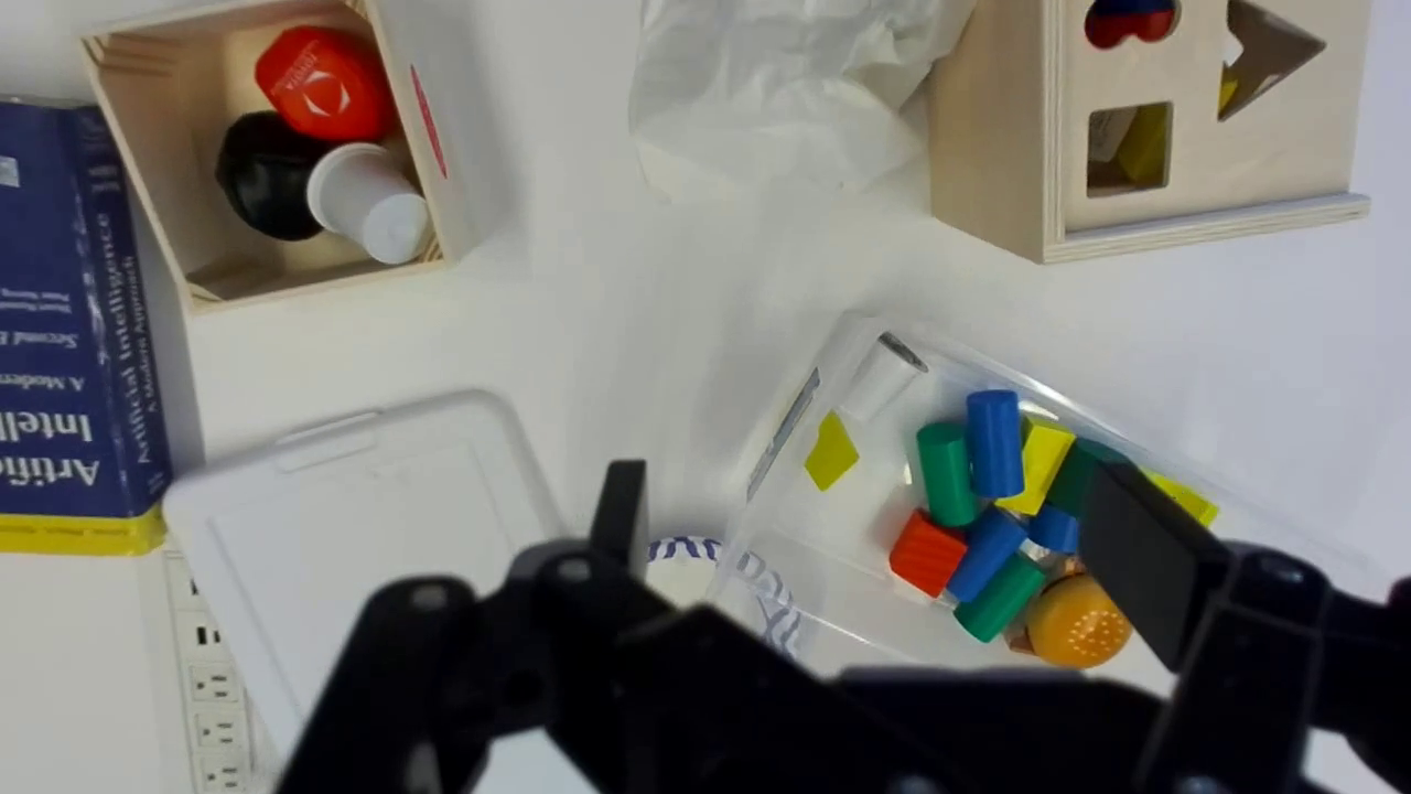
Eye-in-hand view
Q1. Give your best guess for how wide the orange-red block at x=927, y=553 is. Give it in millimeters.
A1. 41 millimeters.

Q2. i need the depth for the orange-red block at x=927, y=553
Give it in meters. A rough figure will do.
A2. 0.51 meters.

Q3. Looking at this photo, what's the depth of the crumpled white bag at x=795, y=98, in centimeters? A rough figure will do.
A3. 39 centimeters.

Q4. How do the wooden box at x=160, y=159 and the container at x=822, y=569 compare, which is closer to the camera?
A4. The wooden box.

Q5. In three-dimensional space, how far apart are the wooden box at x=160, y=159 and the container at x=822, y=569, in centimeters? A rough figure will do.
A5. 44 centimeters.

